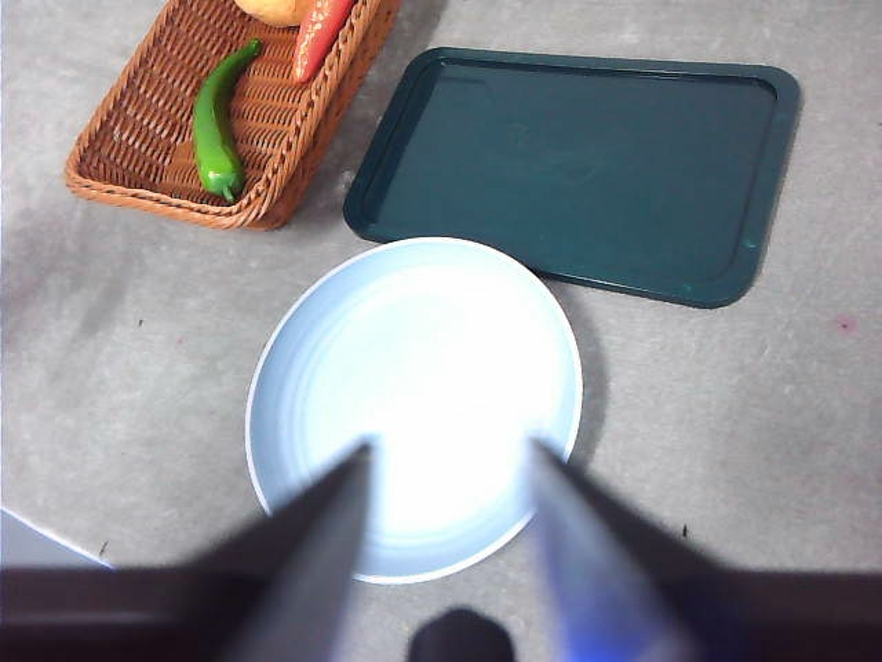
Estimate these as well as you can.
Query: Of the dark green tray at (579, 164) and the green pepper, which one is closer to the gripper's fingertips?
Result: the dark green tray
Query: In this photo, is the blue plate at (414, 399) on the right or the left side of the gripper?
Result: left
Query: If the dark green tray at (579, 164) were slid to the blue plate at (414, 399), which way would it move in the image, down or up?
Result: down
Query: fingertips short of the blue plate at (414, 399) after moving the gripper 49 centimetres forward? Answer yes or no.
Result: no
